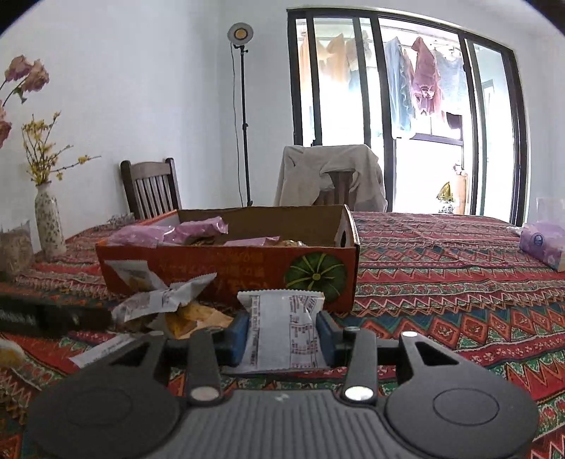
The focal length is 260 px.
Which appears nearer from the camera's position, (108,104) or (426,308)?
(426,308)

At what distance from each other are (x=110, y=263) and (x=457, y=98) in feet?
11.177

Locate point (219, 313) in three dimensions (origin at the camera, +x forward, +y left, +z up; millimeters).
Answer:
(220, 55, -51)

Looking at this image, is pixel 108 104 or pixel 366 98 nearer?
pixel 108 104

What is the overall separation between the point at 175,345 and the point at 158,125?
133.9 centimetres

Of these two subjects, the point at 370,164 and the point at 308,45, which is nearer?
the point at 370,164

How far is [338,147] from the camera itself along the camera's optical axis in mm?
1170

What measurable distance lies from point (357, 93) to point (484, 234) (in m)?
1.875

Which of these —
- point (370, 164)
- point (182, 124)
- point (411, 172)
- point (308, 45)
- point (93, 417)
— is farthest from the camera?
point (411, 172)

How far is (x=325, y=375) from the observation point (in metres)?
0.173

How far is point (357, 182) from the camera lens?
45.68 inches

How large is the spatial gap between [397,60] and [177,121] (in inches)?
87.79

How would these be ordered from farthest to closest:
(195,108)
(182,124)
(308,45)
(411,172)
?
(411,172)
(308,45)
(195,108)
(182,124)

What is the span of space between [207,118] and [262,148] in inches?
19.17

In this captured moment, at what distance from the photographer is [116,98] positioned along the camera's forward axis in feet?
2.458

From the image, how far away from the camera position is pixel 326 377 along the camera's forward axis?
0.172 meters

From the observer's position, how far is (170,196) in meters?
1.210

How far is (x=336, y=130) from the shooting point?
1.939 m

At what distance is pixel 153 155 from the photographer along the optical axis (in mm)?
1078

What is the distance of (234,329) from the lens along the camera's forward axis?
106 millimetres

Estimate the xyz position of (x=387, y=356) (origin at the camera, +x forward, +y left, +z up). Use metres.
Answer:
(0.086, -0.039, -0.037)

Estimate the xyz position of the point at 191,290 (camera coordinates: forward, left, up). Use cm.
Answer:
(22.2, 8.1, -3.1)

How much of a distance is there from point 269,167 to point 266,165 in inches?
1.07
